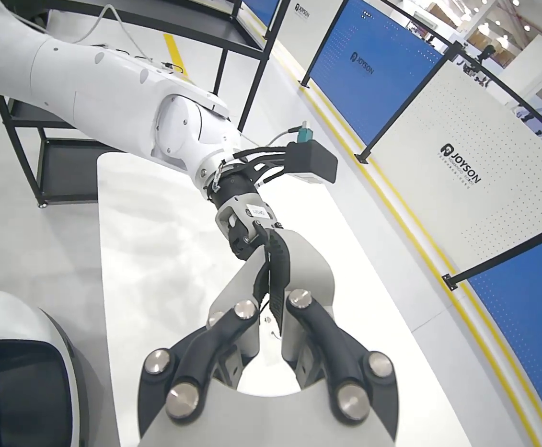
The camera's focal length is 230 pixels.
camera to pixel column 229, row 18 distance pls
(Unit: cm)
approximately 90.2 cm
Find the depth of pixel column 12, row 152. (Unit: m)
approximately 1.023 m
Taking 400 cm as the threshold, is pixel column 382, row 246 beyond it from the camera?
no
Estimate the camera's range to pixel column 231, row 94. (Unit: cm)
approximately 204.4 cm
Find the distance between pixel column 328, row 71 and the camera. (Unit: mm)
approximately 2489 mm
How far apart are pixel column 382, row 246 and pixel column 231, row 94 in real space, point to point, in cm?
approximately 178.0 cm
